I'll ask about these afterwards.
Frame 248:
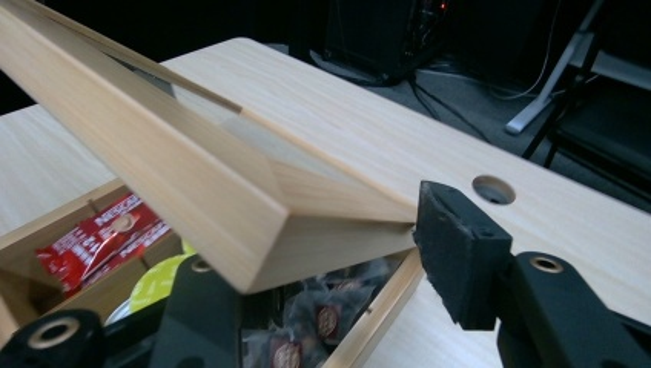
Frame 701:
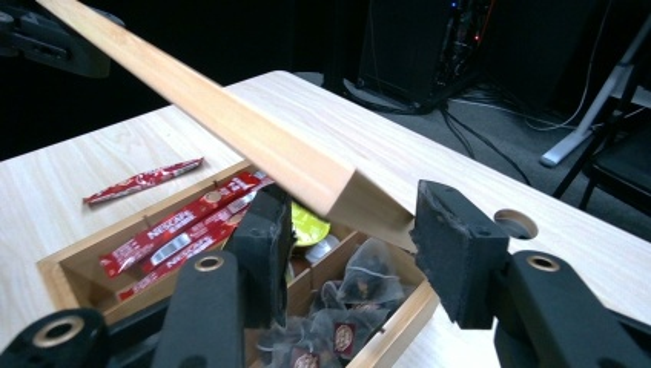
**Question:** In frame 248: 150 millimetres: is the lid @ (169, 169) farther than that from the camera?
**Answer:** nope

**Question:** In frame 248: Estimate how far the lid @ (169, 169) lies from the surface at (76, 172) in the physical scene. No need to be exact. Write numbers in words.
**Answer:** four hundred three millimetres

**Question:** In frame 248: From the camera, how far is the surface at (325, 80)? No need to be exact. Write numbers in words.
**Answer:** five hundred sixty millimetres

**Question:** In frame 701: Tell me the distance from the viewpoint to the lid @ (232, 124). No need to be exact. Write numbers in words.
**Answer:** eighty-eight millimetres

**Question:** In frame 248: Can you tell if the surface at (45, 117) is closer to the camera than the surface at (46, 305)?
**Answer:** nope

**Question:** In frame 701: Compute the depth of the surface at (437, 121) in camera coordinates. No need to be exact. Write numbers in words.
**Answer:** one thousand eight hundred forty-five millimetres

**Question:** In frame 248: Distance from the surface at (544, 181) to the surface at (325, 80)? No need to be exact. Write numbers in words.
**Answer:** three hundred fifty-two millimetres

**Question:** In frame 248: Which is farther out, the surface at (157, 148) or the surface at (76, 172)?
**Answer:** the surface at (76, 172)

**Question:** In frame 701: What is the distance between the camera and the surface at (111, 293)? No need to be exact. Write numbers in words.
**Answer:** two hundred ninety-nine millimetres

